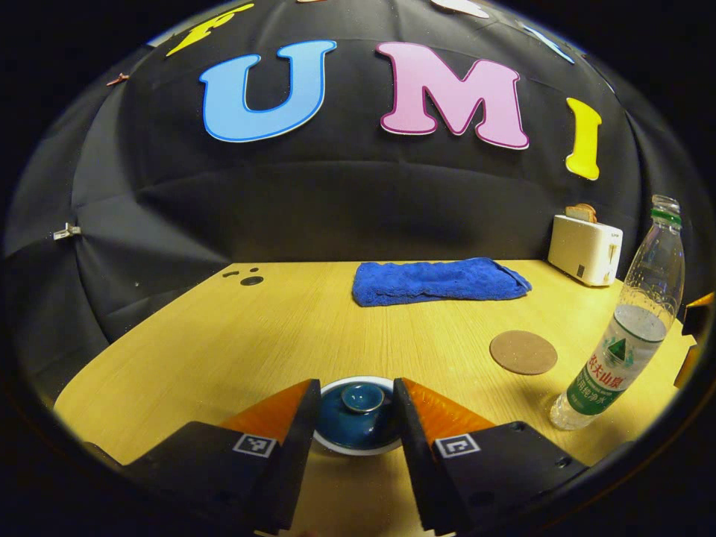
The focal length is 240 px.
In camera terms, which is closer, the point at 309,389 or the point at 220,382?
the point at 309,389

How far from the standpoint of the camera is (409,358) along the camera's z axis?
0.808 ft

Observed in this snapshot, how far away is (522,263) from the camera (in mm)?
515

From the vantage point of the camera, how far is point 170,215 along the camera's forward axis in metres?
0.494

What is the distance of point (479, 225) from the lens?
19.66 inches

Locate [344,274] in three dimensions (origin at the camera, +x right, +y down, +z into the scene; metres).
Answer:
(-0.028, 0.014, 0.520)

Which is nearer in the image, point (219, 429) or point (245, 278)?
point (219, 429)

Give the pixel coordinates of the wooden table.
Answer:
[247,335]

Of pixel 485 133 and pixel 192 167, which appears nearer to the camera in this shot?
pixel 485 133

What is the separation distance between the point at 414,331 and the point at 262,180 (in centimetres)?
45.5

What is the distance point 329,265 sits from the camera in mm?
570

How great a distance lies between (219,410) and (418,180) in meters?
0.533

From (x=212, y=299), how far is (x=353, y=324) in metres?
0.297

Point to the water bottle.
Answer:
(622,335)

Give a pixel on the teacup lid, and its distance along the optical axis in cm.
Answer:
(355,415), 12.0 cm

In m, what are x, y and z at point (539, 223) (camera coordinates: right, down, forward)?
(0.469, -0.135, 0.475)

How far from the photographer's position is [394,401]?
0.127m

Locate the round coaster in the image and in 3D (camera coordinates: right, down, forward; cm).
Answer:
[523, 352], at (19.7, 11.1, 21.7)

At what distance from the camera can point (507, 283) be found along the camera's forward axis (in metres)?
0.368

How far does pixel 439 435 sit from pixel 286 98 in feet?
1.913

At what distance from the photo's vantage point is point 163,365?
207 millimetres
